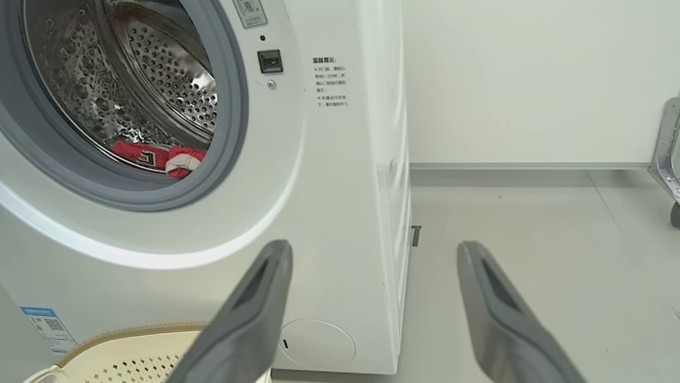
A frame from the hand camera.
**I need the actual distance from the spot at pixel (176, 270) to the spot at pixel (150, 31), not the on-screen one.
A. 8.2 inches
B. 18.0 inches
C. 39.5 inches
D. 86.6 inches**
B.

**For this image, is the spot at pixel (176, 270) less than 10 inches away from the camera?
A. Yes
B. No**
B.

**Could you figure out which of the spot at pixel (601, 306) and the spot at pixel (266, 97) is farther away?
A. the spot at pixel (601, 306)
B. the spot at pixel (266, 97)**
A.

**Give the 3D distance separating the spot at pixel (596, 145) and the spot at pixel (266, 97).
A. 61.6 inches
B. 32.2 inches**
B.

**Compared with the spot at pixel (620, 183), is the spot at pixel (105, 95) closer to the camera?
A. Yes
B. No**
A.

